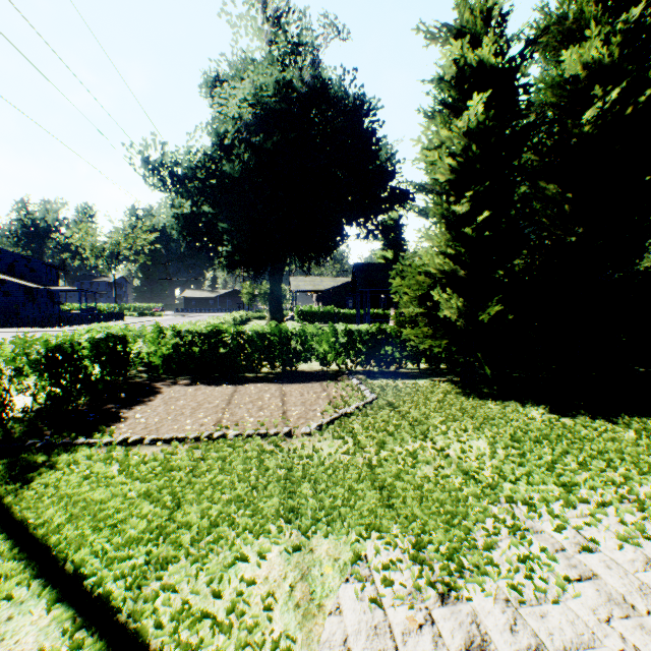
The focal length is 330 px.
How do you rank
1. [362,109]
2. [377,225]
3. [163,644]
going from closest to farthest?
[163,644], [362,109], [377,225]

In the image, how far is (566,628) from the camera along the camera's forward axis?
2629 millimetres

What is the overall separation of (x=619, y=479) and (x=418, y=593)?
13.4ft

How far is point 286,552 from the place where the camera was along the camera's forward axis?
3.41 m

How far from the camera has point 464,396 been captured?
9195mm

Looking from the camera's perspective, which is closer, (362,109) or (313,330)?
(313,330)

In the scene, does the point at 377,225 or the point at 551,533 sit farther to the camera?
the point at 377,225

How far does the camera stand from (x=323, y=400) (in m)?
8.82

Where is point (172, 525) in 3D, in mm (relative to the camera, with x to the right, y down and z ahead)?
(-1754, 2291, 3730)

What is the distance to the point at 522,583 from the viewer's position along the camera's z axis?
9.88 ft

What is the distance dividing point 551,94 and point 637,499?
12.8 m

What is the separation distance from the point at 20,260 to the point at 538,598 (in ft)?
200

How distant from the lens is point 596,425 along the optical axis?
6.96 metres

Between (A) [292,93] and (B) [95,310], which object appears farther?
(B) [95,310]

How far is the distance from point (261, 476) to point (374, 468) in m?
1.73

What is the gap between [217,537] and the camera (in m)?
3.55

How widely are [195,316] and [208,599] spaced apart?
6335cm

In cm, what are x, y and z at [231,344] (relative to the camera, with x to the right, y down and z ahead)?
(-369, 74, 1277)

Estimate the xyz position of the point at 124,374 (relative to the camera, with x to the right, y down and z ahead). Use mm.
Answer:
(-6418, 1576, 10398)

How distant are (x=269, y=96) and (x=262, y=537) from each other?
21.9 metres

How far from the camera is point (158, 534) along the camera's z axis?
11.8 ft

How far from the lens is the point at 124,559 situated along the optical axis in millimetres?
3283

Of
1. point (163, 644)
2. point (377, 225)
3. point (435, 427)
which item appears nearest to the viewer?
point (163, 644)
